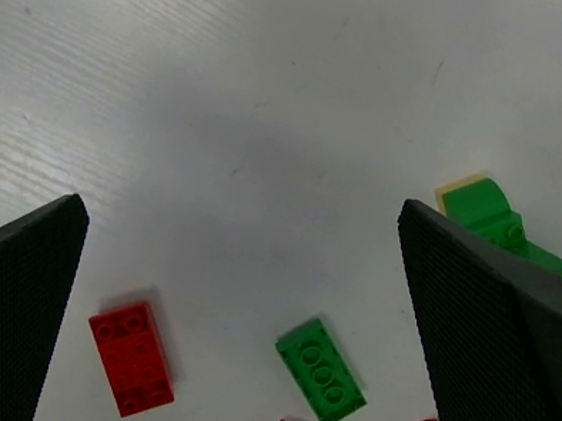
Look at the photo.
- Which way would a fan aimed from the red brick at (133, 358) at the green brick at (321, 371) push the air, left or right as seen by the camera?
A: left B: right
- B
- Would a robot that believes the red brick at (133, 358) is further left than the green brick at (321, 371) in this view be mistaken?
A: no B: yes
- A
